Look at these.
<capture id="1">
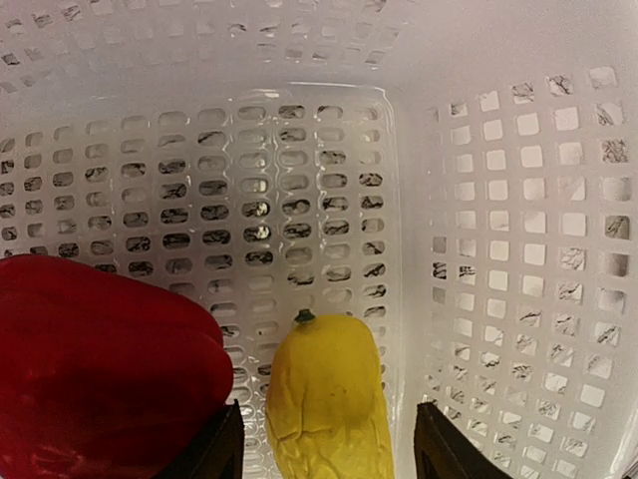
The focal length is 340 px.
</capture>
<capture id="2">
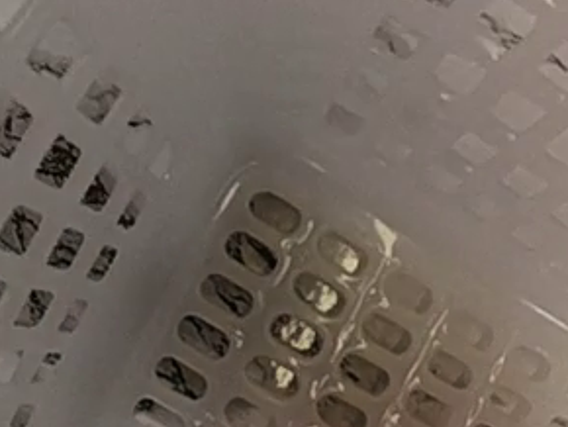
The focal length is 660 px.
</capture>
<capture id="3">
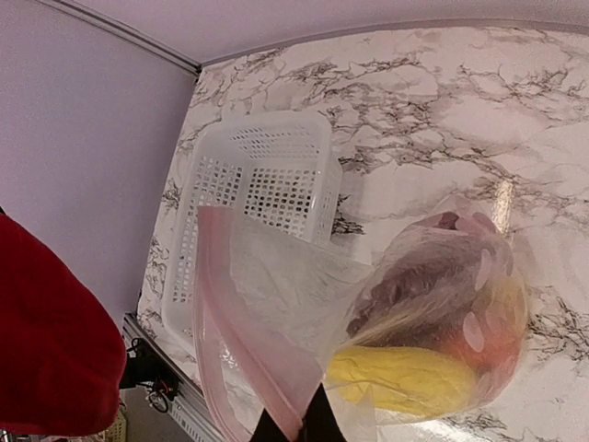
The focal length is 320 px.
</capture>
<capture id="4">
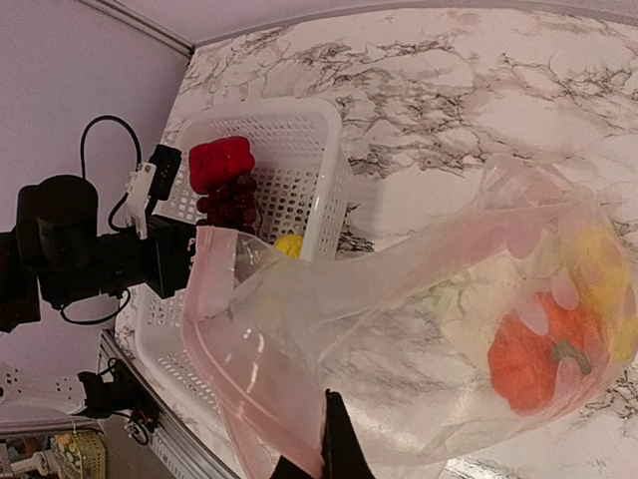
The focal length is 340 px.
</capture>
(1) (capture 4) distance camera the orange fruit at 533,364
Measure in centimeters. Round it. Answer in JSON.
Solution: {"value_cm": 23}
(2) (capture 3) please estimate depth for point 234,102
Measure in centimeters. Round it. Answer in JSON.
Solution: {"value_cm": 63}
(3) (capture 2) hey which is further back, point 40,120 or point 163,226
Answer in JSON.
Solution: {"value": "point 163,226"}
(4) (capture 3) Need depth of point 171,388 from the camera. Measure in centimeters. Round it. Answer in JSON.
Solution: {"value_cm": 61}
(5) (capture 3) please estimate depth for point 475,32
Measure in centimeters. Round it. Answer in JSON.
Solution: {"value_cm": 33}
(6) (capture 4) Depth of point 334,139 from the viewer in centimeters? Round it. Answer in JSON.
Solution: {"value_cm": 28}
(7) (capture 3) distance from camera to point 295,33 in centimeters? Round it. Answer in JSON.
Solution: {"value_cm": 55}
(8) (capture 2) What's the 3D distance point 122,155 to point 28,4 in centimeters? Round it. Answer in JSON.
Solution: {"value_cm": 4}
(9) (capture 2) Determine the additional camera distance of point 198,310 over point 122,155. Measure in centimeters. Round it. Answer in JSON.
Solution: {"value_cm": 3}
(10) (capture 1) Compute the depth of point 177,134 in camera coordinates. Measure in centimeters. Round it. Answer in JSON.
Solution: {"value_cm": 12}
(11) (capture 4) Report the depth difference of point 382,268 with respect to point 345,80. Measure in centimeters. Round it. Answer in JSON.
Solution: {"value_cm": -7}
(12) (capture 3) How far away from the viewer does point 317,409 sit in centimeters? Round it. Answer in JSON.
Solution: {"value_cm": 7}
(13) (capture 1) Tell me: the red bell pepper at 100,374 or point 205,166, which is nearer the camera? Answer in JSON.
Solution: {"value": "red bell pepper at 100,374"}
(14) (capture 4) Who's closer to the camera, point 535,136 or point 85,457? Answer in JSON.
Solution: {"value": "point 535,136"}
